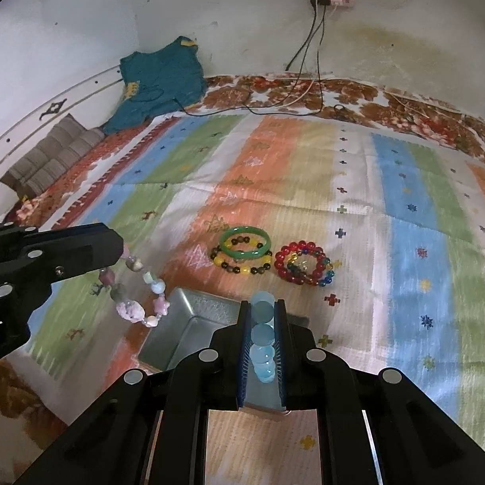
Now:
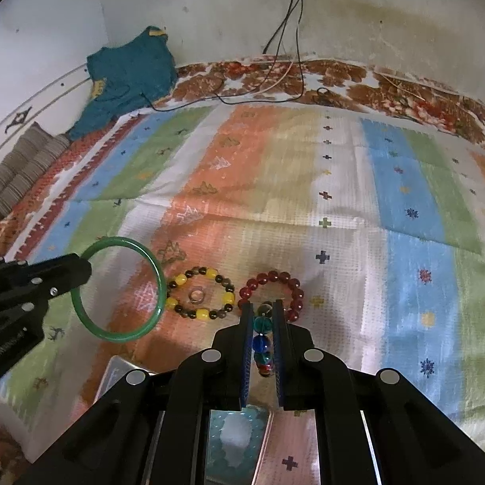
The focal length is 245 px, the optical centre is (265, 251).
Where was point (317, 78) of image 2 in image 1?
[334, 95]
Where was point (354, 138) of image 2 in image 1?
[365, 149]
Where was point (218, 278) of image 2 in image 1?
[259, 245]
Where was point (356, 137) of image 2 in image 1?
[367, 148]
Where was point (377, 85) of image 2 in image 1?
[387, 104]
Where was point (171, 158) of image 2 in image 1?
[210, 154]
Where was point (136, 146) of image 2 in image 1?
[174, 143]
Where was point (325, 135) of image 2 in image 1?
[341, 145]
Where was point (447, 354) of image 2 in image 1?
[443, 314]
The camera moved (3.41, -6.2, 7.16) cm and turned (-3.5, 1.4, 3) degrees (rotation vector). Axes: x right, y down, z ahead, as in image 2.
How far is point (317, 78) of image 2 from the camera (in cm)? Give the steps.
In image 1: (334, 95)
Lens distortion: too large to triangulate
Estimated depth ≈ 64.2 cm
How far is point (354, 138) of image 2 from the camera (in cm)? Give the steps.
In image 1: (365, 149)
Lens distortion: too large to triangulate
Estimated depth ≈ 45.4 cm
